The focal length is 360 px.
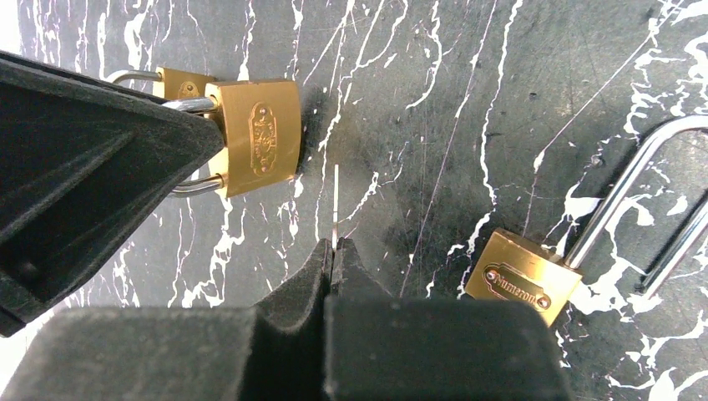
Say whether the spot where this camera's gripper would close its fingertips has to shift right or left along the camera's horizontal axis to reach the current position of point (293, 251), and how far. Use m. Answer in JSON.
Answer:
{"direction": "left", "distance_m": 0.025}

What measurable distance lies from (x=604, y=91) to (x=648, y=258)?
0.053 m

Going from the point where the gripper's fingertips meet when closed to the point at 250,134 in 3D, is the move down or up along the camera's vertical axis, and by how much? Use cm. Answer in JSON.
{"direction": "up", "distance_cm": 4.7}

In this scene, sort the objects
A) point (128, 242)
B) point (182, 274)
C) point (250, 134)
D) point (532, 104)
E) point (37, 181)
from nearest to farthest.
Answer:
point (37, 181) < point (532, 104) < point (250, 134) < point (182, 274) < point (128, 242)

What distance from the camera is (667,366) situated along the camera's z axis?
0.110m

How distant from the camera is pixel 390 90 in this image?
0.495 feet

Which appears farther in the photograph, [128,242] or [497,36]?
[128,242]

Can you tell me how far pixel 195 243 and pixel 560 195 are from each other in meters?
0.222

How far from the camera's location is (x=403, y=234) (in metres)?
0.156

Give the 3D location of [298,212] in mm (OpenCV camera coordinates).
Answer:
(-29, 4, 190)

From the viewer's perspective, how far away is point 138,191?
0.389 feet

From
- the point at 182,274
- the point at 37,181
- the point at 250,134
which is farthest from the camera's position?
the point at 182,274

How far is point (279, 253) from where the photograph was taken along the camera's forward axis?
0.664 feet

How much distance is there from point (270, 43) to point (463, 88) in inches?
4.16

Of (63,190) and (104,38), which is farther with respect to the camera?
(104,38)

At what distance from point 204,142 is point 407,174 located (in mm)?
80

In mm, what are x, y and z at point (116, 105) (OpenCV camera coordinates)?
(-68, -28, 102)

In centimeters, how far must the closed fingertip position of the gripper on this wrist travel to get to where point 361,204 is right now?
2.7

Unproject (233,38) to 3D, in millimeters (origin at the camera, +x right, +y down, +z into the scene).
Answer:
(-68, -92, 201)

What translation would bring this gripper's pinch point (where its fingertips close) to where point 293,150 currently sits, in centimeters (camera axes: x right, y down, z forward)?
(-2.2, -4.3, 2.5)

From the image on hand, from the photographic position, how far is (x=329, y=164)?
17.4cm

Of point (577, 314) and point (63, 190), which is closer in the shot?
point (63, 190)

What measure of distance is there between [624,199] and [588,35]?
5.2 cm

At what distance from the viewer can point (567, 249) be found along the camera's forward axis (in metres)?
0.122

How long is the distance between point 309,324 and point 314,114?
0.428 ft

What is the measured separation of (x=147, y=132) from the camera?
0.114 meters

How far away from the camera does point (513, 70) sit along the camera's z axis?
0.123 metres
